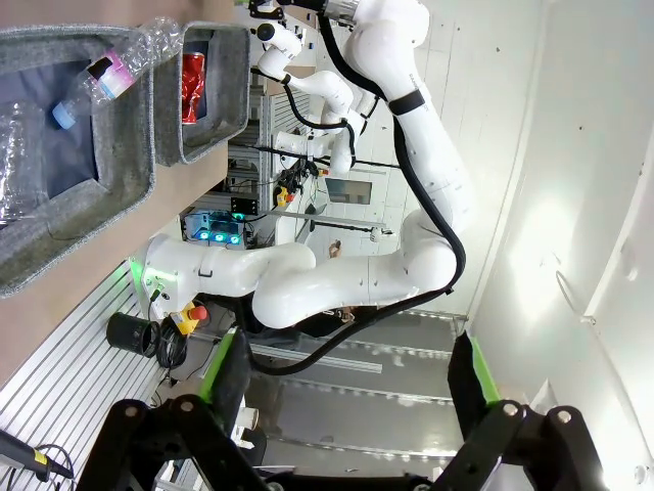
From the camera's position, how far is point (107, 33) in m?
0.30

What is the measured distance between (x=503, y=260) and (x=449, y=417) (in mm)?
1542

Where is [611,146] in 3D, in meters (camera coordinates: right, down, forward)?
(1.683, -0.622, 1.710)

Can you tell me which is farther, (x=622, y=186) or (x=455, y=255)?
(x=622, y=186)

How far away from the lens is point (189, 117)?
0.57 meters

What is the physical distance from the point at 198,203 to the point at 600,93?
2.58 meters

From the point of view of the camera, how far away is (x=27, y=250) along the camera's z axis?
1.001ft

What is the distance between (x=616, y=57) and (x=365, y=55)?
2188mm

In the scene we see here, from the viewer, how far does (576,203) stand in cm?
211.5

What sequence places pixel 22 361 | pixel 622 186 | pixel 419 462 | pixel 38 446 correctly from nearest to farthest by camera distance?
pixel 22 361
pixel 38 446
pixel 622 186
pixel 419 462

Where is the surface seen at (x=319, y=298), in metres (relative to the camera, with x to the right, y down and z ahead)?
(-0.023, 0.095, 0.739)

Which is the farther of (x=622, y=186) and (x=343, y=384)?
(x=343, y=384)

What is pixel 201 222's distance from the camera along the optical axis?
2558 mm

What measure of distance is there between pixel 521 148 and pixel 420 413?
99.31 inches

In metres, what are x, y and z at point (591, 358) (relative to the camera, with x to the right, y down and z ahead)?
(1.543, 0.638, 1.755)

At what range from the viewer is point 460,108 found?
2959 millimetres

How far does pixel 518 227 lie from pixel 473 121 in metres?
1.02

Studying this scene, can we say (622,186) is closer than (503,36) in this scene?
Yes

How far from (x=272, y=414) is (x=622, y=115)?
338.2 cm

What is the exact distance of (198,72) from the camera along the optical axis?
0.55 meters

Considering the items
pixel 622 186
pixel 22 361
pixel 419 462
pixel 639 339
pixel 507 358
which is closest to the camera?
pixel 22 361

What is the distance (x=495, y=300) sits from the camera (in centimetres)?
337.4

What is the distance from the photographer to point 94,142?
40.1 cm
